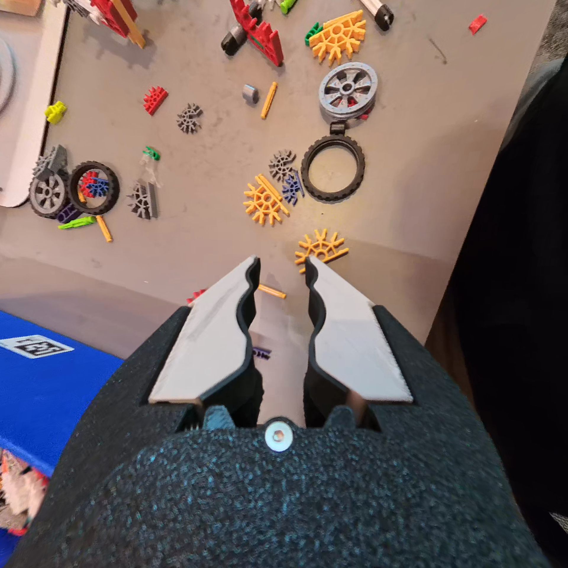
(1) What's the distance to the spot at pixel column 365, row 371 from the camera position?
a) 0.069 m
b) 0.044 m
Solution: a)
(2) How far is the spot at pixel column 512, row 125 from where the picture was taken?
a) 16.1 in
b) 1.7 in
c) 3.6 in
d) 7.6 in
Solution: d)
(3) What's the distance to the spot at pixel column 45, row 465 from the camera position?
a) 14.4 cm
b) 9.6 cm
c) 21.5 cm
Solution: b)
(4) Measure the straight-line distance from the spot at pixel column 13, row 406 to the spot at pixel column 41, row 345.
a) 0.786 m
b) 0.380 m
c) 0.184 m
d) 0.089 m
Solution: d)
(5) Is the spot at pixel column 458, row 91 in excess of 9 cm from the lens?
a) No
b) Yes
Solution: b)
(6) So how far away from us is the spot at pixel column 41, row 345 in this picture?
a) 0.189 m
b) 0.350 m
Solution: a)
